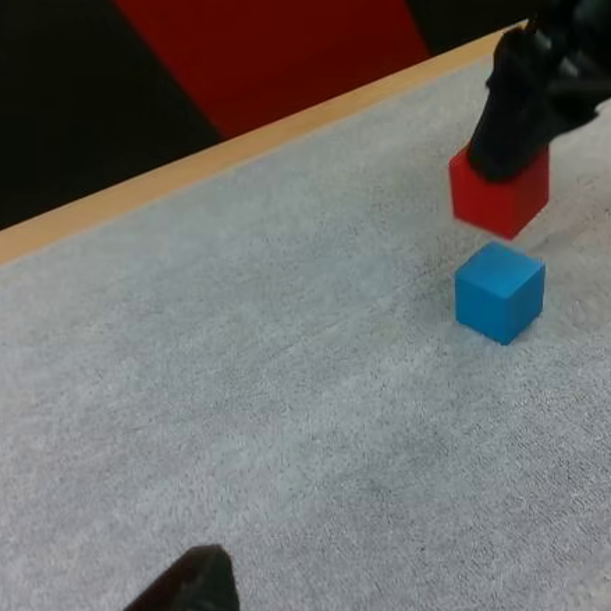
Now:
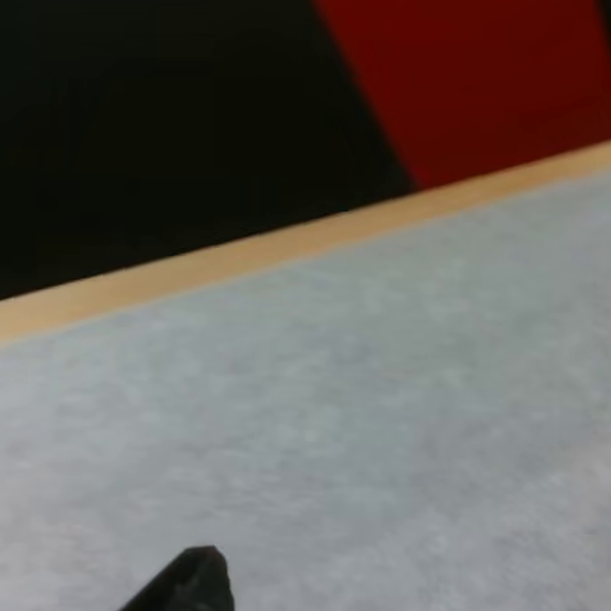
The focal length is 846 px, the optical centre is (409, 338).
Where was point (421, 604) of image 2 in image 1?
[230, 514]
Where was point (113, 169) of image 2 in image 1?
out of view
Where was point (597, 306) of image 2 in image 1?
[381, 223]
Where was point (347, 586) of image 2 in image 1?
[158, 512]
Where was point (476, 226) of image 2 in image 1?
[263, 166]
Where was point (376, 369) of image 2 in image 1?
[173, 313]
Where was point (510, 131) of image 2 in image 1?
[307, 80]
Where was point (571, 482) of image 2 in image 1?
[364, 381]
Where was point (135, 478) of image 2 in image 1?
out of view
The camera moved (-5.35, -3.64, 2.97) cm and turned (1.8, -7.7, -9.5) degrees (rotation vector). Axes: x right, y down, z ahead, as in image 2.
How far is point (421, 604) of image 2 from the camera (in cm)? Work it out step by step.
Same point in image 1: (230, 514)
Lens distortion: small
Without the rotation = (230, 514) rotated by (-1.8, 7.7, 9.5) degrees = (317, 516)
Parallax in x = 317 - 421 = -104 px
Pixels from centre = 317 - 409 = -92 px
Depth = (focal length · move right - pixels from centre · move ahead) / parallax = (846 · (-5.35) - (-92) · 2.97) / (-104) = (-4526.1 - (-273.24)) / (-104) = -4252.86 / (-104) = 40.9 cm
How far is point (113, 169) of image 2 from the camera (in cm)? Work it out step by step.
Same point in image 1: out of view, so can't triangulate
Depth by eye ≈ 81.6 cm
